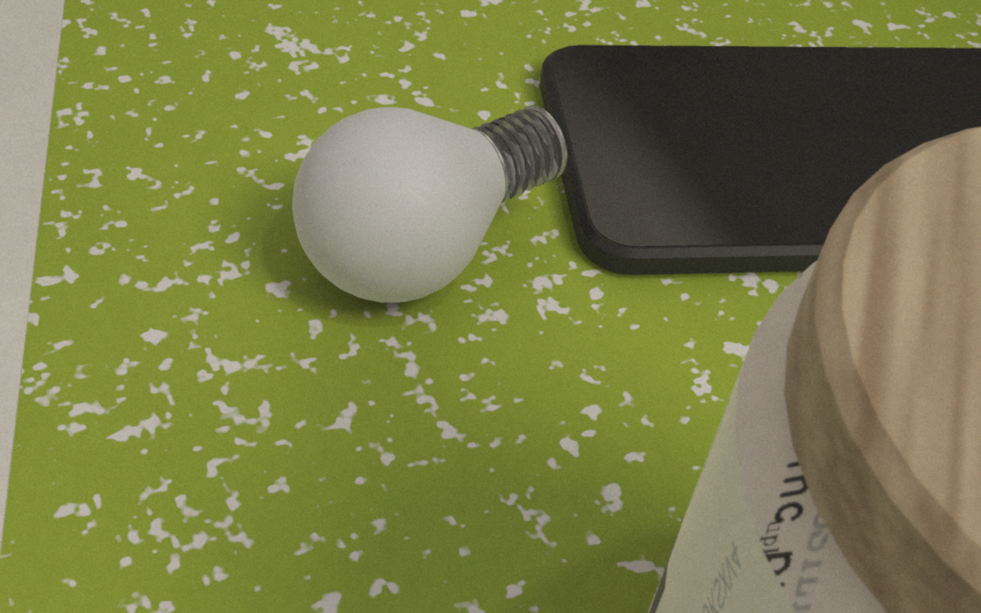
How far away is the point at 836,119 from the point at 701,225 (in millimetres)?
56

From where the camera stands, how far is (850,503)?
116mm

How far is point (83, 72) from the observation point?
12.12 inches

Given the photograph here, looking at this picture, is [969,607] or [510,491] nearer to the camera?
[969,607]

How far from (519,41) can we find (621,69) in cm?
3.2

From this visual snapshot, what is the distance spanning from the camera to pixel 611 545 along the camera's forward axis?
0.766 feet

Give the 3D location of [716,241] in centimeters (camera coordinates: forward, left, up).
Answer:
(27.9, -4.9, 1.4)

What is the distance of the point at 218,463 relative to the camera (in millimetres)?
237

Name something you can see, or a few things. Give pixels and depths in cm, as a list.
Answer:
- bulb (414, 195): 24.1 cm

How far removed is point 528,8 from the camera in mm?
345

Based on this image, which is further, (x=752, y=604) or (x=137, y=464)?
(x=137, y=464)

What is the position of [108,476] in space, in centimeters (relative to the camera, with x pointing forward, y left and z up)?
(23.2, 6.8, -3.0)

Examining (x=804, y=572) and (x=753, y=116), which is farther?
(x=753, y=116)

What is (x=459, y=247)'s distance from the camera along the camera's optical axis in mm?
249

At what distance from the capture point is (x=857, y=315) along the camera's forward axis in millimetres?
122

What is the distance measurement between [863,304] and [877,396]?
0.011 m

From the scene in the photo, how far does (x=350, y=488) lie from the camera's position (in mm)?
236

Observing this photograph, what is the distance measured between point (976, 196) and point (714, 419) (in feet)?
0.412
